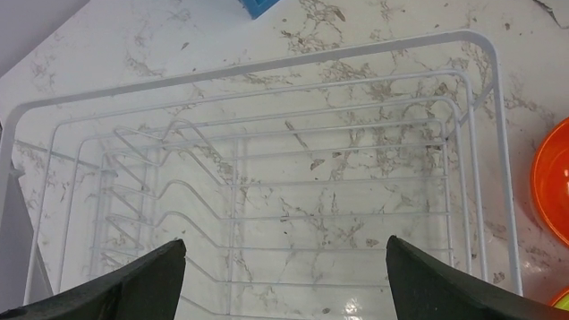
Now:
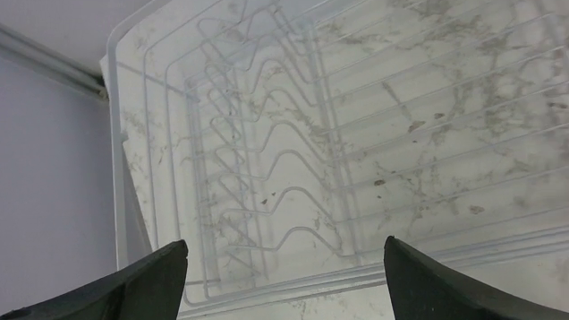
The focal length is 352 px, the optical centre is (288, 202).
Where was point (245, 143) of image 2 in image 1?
[154, 180]
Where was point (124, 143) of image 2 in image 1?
[20, 178]
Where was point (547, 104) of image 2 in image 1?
[425, 146]
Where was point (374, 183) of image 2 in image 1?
[280, 219]
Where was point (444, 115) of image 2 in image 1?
[341, 154]
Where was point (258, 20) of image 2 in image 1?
[165, 55]
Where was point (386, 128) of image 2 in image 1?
[289, 166]
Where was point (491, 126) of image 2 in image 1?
[381, 165]
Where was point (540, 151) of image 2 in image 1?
[422, 187]
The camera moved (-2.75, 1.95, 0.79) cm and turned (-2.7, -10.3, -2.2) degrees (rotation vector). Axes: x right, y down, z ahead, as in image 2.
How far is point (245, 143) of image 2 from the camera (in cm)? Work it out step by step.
Same point in image 1: (154, 180)
Lens distortion: small
Corrected for the turn = (154, 180) rotated by (2.7, 10.3, 2.2) degrees = (223, 161)
Disparity in x = 223 − 245 = -22 px
Pixels from centre = 223 − 288 = -65 px
Depth = (focal length × move right − pixels from centre × move ahead) / disparity = (352 × (-2.75) − (-65) × 0.79) / (-22) = (-968 − (-51.35)) / (-22) = -916.65 / (-22) = 41.7 cm
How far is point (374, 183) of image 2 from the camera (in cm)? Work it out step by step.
Same point in image 1: (280, 219)
Lens distortion: small
Corrected for the turn = (280, 219) rotated by (2.7, 10.3, 2.2) degrees = (343, 203)
Disparity in x = 343 − 374 = -31 px
Pixels from centre = 343 − 288 = 55 px
Depth = (focal length × move right − pixels from centre × move ahead) / disparity = (352 × (-2.75) − 55 × 0.79) / (-31) = (-968 − 43.45) / (-31) = -1011.45 / (-31) = 32.6 cm
